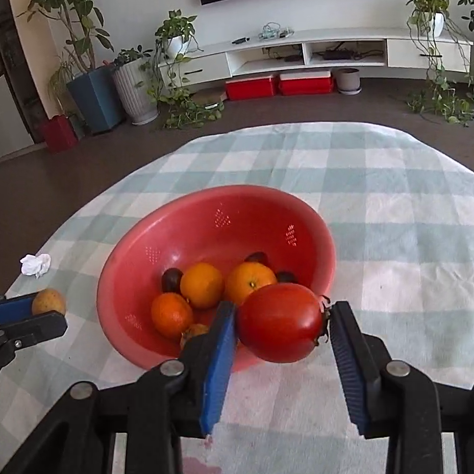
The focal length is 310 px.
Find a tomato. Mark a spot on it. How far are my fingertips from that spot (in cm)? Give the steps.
Where the fingertips would meet: at (285, 317), depth ~ 12.9 cm
Tomato: at (280, 322), depth ~ 10.7 cm
Forward = object depth - fingertip depth = 10.7 - 12.9 = -2.2 cm
Right of the fingertips ~ -0.2 cm
Down from the fingertips ~ -0.5 cm
Distance = sqrt(forward**2 + right**2 + down**2) = sqrt((-2.2)**2 + (-0.2)**2 + (-0.5)**2) = 2.3 cm
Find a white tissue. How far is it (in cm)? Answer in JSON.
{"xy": [33, 264], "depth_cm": 32.0}
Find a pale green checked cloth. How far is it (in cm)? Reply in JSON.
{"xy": [447, 271], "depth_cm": 25.7}
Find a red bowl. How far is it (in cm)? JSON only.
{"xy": [215, 225], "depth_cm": 31.4}
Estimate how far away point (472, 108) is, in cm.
149.1
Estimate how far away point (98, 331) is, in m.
0.261
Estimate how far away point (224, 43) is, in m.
1.866
